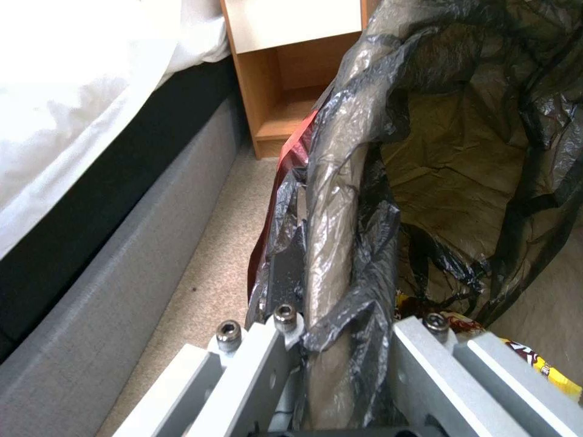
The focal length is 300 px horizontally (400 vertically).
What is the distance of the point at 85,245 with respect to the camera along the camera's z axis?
0.470 m

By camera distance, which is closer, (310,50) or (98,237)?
(98,237)

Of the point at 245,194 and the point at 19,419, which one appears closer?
the point at 19,419

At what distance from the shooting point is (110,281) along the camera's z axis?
1.609ft

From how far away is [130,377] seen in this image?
0.549m

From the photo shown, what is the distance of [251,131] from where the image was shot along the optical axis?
92.6cm

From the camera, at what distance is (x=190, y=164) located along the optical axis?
0.675 metres

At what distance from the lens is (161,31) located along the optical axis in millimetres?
488

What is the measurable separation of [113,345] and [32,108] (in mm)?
299

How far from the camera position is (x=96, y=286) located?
472 mm

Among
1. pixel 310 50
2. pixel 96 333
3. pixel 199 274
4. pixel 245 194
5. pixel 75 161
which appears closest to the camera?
pixel 75 161

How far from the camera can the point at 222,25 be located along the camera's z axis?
0.777 meters

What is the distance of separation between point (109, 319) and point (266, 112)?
0.682 m

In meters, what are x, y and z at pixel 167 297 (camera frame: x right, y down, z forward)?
(-0.250, 0.116, 0.616)

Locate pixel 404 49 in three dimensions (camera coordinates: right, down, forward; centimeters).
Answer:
(5.0, -5.7, 13.1)

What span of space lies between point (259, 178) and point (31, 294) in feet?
1.826

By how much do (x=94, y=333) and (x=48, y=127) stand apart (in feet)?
0.808

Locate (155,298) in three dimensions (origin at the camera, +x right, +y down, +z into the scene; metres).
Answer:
(-0.261, 0.112, 0.581)

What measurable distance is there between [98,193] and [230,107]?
1.531ft

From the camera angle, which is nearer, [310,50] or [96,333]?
[96,333]

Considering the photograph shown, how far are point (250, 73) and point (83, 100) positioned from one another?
568 millimetres

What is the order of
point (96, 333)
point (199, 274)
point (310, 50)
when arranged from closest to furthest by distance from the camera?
1. point (96, 333)
2. point (199, 274)
3. point (310, 50)

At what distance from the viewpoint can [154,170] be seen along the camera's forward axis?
57.7cm
